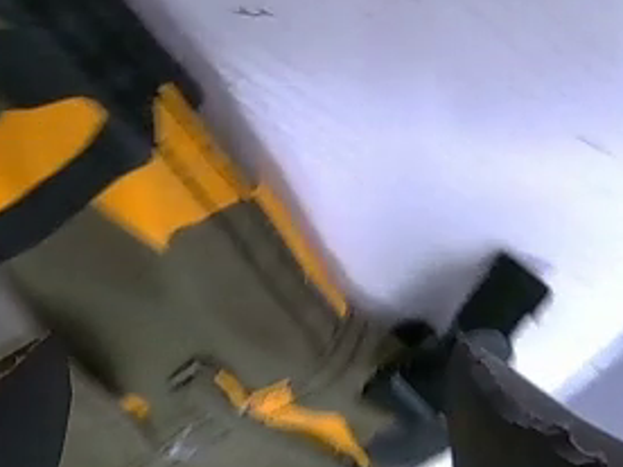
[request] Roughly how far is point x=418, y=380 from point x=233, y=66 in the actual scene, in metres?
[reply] 0.092
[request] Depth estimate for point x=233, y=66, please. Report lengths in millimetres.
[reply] 177
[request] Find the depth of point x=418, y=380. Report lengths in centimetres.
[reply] 22.0
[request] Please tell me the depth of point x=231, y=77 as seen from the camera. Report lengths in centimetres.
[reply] 17.8
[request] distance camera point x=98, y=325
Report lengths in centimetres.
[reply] 20.2
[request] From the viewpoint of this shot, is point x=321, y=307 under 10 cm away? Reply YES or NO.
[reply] NO.
